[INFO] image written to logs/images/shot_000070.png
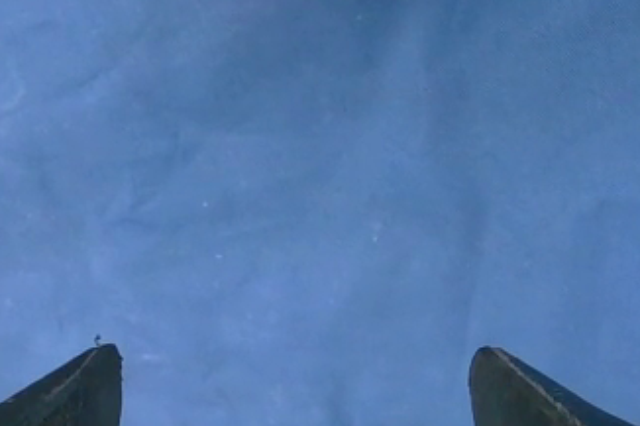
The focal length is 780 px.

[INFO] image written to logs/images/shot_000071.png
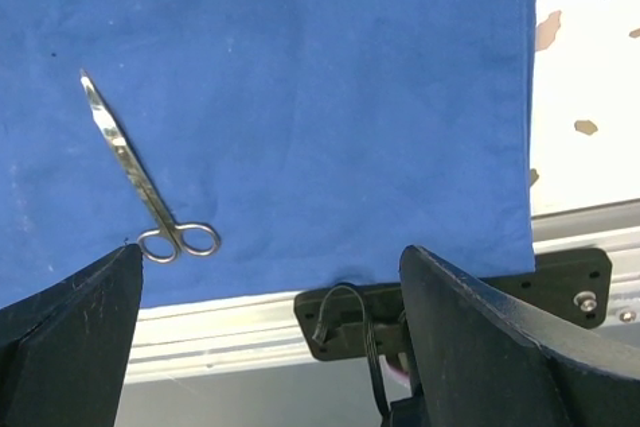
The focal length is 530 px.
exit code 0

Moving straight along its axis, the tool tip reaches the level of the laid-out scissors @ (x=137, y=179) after twelve centimetres.
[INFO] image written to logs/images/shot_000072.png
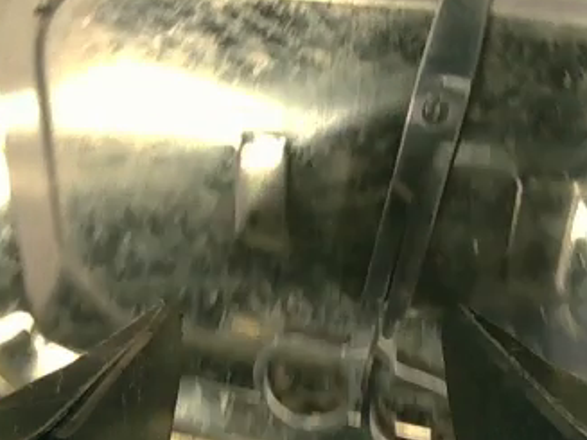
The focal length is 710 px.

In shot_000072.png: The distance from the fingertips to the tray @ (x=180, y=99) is six centimetres.
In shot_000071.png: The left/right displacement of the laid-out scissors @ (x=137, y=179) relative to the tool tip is eight centimetres to the left.
